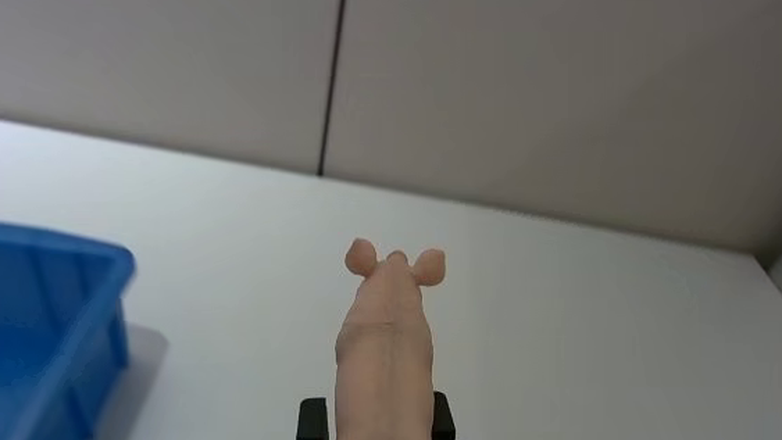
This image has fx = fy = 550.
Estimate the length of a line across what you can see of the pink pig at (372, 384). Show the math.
True size ≈ 2.7 cm
Edges: (336, 383), (431, 386)
Size in the image = √((431 − 336)² + (386 − 383)²) = 95 px
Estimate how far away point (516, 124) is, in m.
0.460
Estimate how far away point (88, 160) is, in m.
0.458
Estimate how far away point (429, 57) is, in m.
0.431
